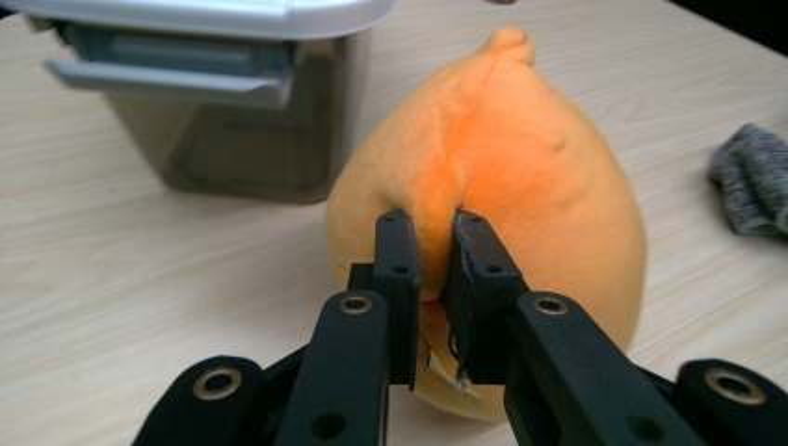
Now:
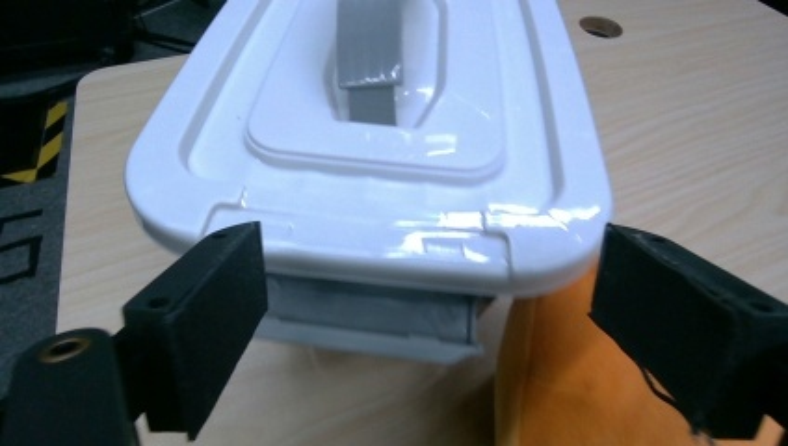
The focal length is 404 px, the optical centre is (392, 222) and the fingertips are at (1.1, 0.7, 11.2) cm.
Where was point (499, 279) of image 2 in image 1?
[277, 17]
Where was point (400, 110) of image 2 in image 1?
out of view
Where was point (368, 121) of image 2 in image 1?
out of view
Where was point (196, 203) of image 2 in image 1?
out of view
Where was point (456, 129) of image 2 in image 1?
out of view
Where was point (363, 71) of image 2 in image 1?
out of view
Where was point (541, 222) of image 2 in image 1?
out of view
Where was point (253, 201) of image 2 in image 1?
out of view
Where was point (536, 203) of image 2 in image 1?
out of view
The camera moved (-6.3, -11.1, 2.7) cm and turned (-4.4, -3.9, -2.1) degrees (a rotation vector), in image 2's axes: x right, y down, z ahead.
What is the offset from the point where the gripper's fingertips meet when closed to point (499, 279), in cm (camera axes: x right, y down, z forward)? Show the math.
Same point in image 1: (277, 17)
Lens distortion: small
Without the rotation = (277, 17) rotated by (4.4, 3.9, 2.1) degrees = (310, -24)
Parallax in y = -24 - 279 = -303 px
Pixels from centre = -24 - 222 = -246 px
Depth = (focal length * move down - pixels from centre * move ahead) / parallax = (404 * (-11.1) - (-246) * 2.7) / (-303) = (-4484.4 - (-664.2)) / (-303) = -3820.2 / (-303) = 12.6 cm
Right of the camera = (x - centre x) * depth / focal length = (499 - 392) * 12.6 / 404 = 3.3 cm
Down from the camera = (y - centre y) * depth / focal length = (279 - 222) * 12.6 / 404 = 1.8 cm
Offset = (right, down, depth) - fingertips = (3.3, 1.8, 12.6) - (1.1, 0.7, 11.2) = (2.2, 1.1, 1.4) cm
Between the fingers? maybe
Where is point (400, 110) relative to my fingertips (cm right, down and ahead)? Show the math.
Same point in image 1: out of view, so can't triangulate
Estimated depth ≈ 15.9 cm
Right of the camera = (x - centre x) * depth / focal length = (400 - 392) * 15.9 / 404 = 0.3 cm
Down from the camera = (y - centre y) * depth / focal length = (110 - 222) * 15.9 / 404 = -4.4 cm
Offset = (right, down, depth) - fingertips = (0.3, -4.4, 15.9) - (1.1, 0.7, 11.2) = (-0.8, -5.1, 4.7) cm
Between the fingers? no
